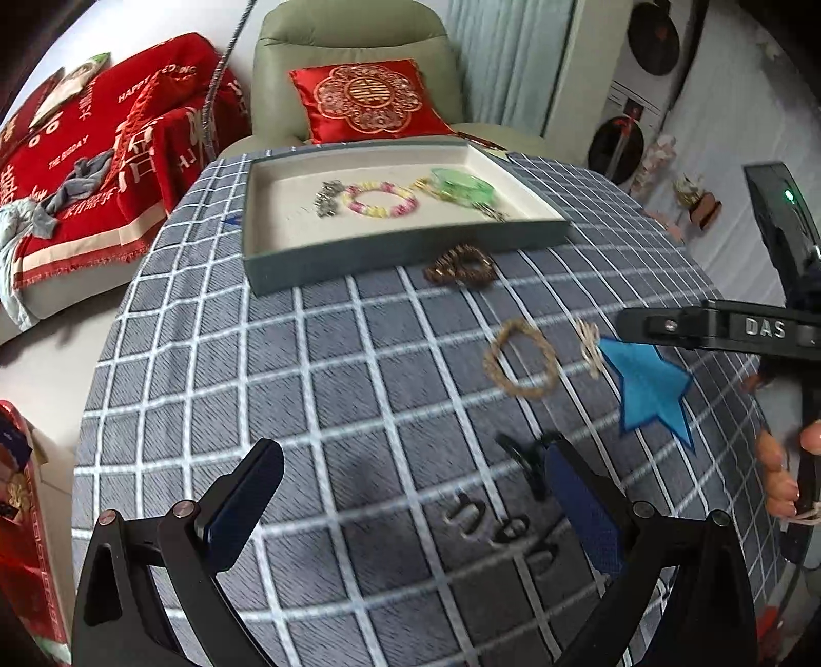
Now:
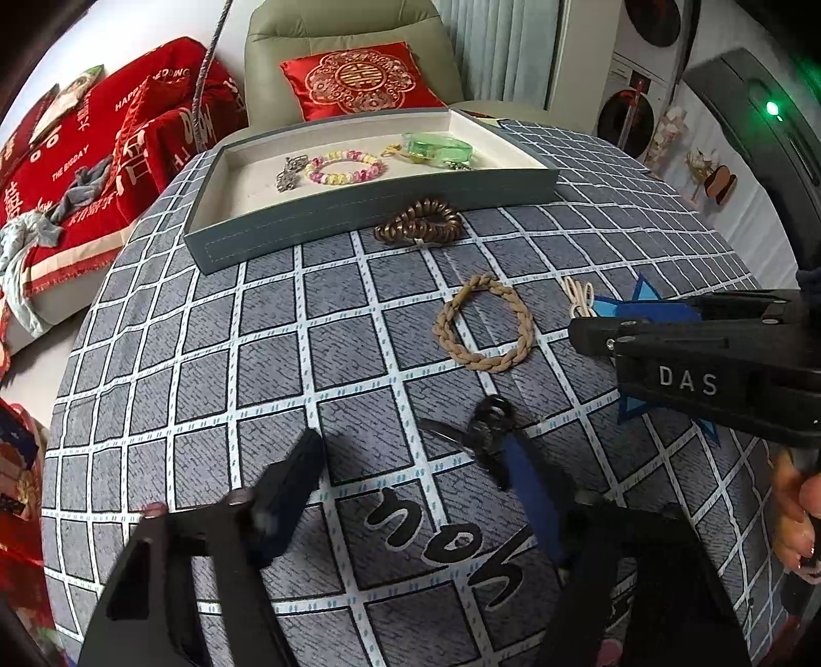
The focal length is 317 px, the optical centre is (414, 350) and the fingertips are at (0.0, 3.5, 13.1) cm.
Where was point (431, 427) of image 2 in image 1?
[490, 443]
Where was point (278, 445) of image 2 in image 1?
[365, 462]
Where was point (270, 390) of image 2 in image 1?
[350, 413]
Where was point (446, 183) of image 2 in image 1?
[482, 231]
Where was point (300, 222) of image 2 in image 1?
[355, 256]
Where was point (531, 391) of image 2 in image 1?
[557, 414]
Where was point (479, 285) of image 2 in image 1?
[514, 327]
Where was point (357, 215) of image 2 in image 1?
[403, 253]
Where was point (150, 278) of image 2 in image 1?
[188, 292]
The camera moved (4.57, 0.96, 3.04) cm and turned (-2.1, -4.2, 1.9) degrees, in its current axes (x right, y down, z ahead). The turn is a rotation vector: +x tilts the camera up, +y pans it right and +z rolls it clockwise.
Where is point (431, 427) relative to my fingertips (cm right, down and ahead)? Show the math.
In image 1: (490, 443)
Lens distortion: small
Corrected for the turn = (490, 443) rotated by (2.1, 4.2, -1.9) degrees = (517, 429)
Parallax in x = 517 - 431 = 86 px
Pixels from centre = 517 - 414 = 103 px
Depth = (focal length × move right - pixels from centre × move ahead) / parallax = (317 × 4.57 - 103 × 3.04) / 86 = (1448.69 - 313.12) / 86 = 1135.57 / 86 = 13.2 cm
Right of the camera = (x - centre x) × depth / focal length = (431 - 414) × 13.2 / 317 = 0.7 cm
Down from the camera = (y - centre y) × depth / focal length = (427 - 350) × 13.2 / 317 = 3.2 cm
Offset = (right, down, depth) - fingertips = (0.7, 3.2, 13.2) - (0.0, 3.5, 13.1) = (0.7, -0.3, 0.1) cm
If I closed now, would that point be between the fingertips? yes
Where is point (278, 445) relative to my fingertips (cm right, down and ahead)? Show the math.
In image 1: (365, 462)
Lens distortion: too large to triangulate
Depth by eye ≈ 12.1 cm
Right of the camera ≈ -5.7 cm
Down from the camera ≈ 4.0 cm
Offset = (right, down, depth) - fingertips = (-5.7, 4.0, 12.1) - (0.0, 3.5, 13.1) = (-5.7, 0.5, -1.0) cm
If I closed now, would that point be between the fingertips? no
